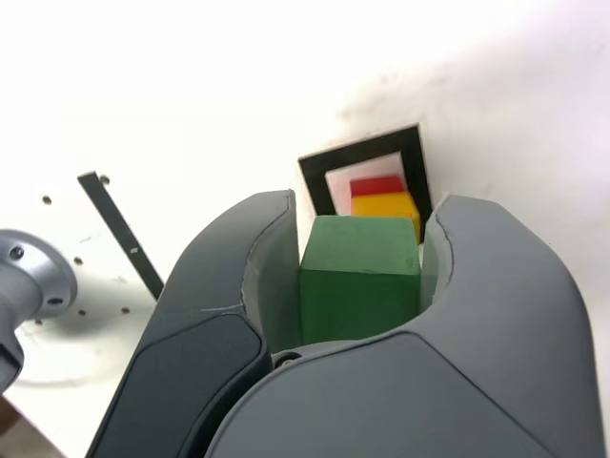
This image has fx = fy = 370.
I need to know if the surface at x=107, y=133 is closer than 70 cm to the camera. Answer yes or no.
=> yes
